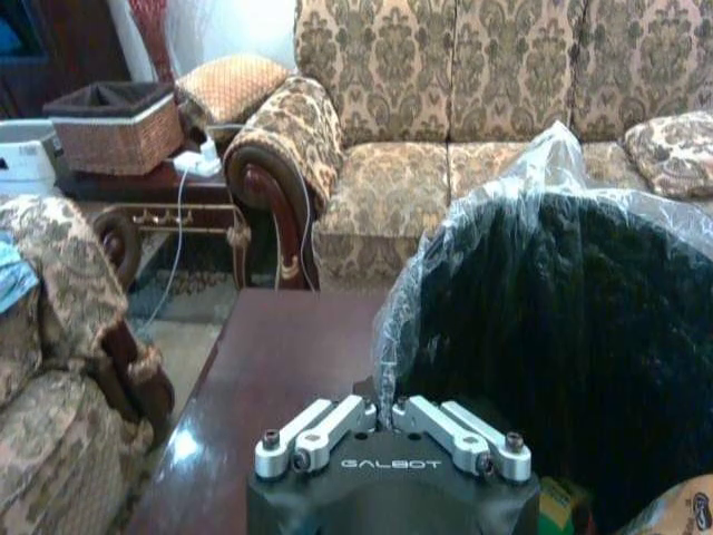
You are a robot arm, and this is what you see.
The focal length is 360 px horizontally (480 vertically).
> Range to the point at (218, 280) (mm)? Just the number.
1897
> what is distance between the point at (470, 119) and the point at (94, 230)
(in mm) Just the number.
1511
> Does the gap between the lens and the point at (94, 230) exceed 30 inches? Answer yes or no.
yes
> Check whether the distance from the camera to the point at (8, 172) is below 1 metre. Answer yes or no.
no
